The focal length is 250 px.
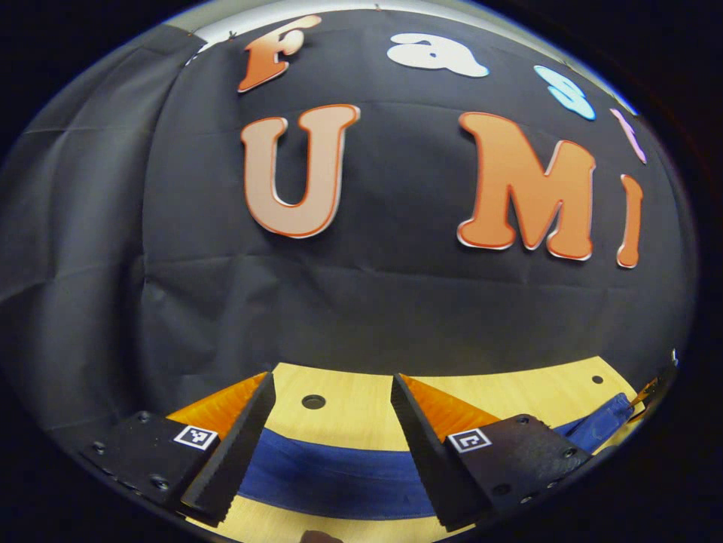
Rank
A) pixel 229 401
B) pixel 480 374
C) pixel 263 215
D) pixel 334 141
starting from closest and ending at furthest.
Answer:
pixel 229 401 < pixel 334 141 < pixel 263 215 < pixel 480 374

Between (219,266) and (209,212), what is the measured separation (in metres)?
0.17

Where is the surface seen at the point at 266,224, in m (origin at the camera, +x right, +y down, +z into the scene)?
(-0.221, -0.128, 0.529)

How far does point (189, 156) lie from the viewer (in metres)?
0.47

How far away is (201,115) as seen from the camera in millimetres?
437

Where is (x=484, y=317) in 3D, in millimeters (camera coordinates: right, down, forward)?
(318, 128, 550)

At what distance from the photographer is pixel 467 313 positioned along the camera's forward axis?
547 millimetres

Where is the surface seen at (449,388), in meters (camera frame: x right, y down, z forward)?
(0.267, 0.379, 0.591)

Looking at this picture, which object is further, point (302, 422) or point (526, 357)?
point (526, 357)

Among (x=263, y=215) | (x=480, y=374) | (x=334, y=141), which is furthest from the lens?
(x=480, y=374)

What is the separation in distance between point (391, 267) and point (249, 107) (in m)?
0.59

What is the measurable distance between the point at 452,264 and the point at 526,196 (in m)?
0.26

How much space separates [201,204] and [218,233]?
109 mm

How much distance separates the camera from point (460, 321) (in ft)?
1.83

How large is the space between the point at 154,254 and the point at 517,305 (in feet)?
3.37

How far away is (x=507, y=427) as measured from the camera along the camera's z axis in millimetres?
67

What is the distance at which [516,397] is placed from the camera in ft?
1.66

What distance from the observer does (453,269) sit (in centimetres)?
50.6

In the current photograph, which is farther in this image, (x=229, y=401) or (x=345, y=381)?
(x=345, y=381)

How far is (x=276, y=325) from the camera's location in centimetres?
64.0

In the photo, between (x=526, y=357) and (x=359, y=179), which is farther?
(x=526, y=357)

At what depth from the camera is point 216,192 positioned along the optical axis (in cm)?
51.4

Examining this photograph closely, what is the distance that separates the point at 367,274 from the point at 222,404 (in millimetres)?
450
